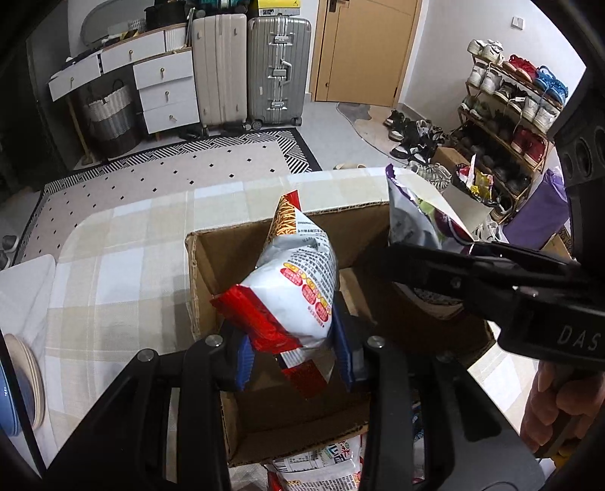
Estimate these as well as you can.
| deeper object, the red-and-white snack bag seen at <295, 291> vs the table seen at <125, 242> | The table. |
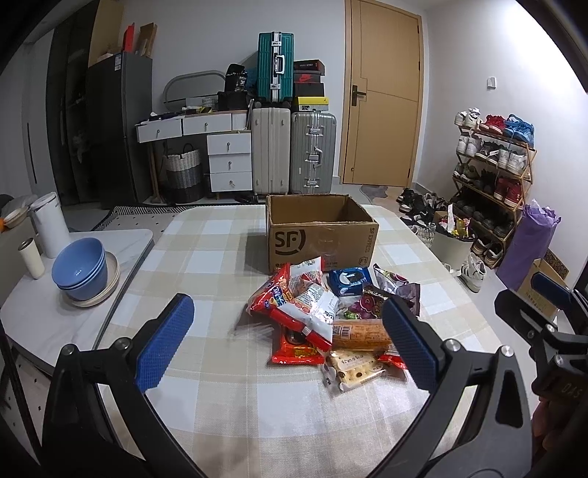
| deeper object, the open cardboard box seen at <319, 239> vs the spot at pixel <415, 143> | The spot at pixel <415, 143>. |
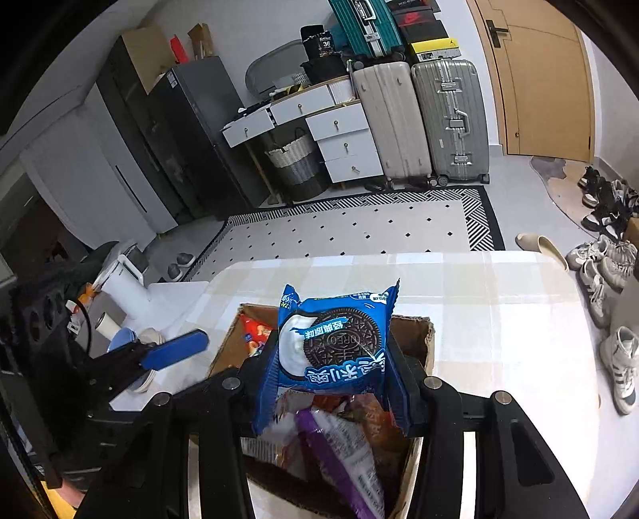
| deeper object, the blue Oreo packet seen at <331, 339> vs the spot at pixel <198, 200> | The spot at pixel <198, 200>. |
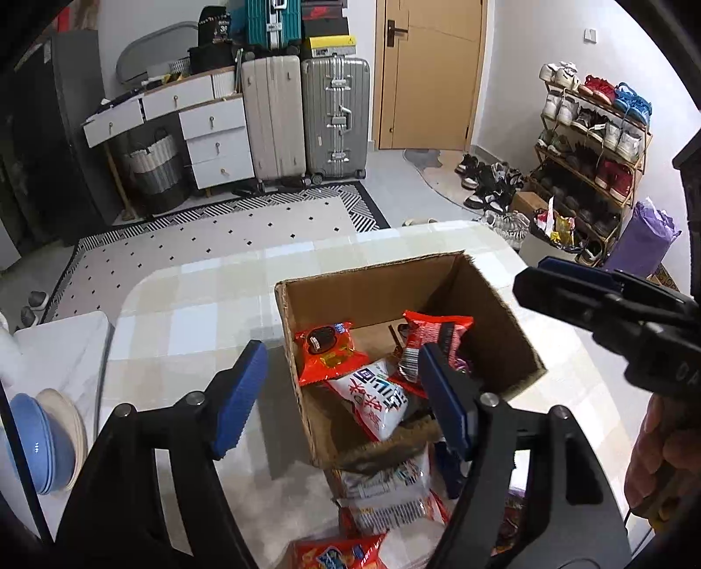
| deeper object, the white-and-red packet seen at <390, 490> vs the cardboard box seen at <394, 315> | The cardboard box. |
